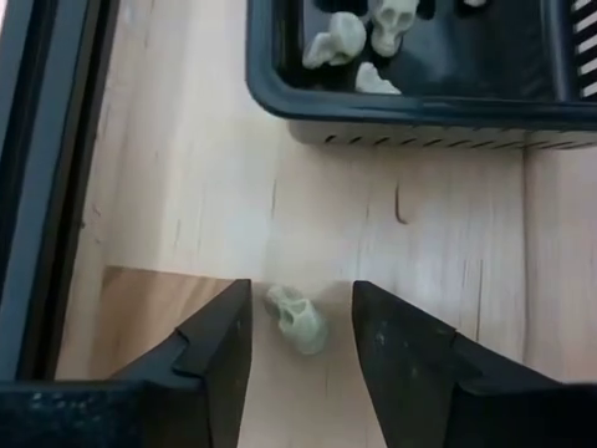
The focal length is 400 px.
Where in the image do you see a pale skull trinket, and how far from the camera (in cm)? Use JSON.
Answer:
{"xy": [297, 319], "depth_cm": 11.0}

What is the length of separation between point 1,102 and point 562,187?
0.158 metres

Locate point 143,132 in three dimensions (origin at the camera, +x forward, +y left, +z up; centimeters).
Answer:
(11.4, 4.5, 2.6)

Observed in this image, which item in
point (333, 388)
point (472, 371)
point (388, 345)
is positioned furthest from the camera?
point (333, 388)

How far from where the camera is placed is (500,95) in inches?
5.01

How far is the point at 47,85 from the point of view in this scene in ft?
0.309

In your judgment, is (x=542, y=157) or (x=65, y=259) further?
(x=542, y=157)

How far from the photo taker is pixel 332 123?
7.1 cm

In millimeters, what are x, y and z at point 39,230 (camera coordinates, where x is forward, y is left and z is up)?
(89, 61, -2)

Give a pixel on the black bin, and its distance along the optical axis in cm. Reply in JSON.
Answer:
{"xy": [425, 106], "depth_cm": 6.9}

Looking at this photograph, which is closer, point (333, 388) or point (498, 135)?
point (498, 135)

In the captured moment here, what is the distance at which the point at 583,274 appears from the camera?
12.6cm

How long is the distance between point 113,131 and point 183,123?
2.0 cm

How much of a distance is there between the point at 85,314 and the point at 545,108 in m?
0.114

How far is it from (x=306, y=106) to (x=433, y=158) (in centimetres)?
7.2

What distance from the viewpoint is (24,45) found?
95 millimetres

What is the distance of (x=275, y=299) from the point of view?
0.112 m

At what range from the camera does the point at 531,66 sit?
130 mm

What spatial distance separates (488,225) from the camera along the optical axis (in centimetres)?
12.4
